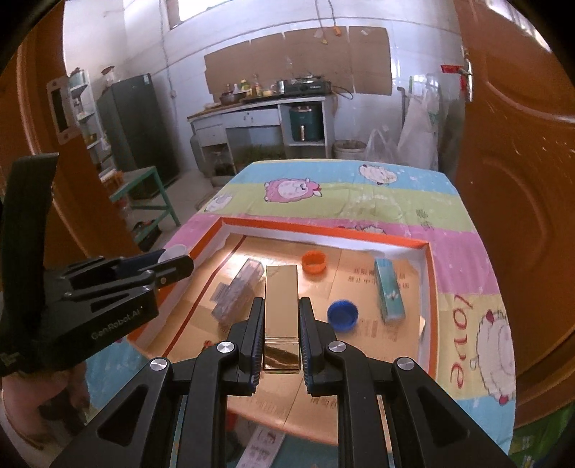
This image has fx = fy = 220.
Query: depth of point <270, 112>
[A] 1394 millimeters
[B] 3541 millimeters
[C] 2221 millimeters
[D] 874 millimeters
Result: [A]
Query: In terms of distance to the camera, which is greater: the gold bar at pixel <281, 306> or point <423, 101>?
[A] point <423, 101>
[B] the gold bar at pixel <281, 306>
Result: [A]
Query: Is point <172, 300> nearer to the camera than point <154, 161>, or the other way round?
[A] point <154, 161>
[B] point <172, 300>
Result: [B]
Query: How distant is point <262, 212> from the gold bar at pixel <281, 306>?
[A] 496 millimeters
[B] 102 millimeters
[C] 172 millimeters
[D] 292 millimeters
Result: [D]
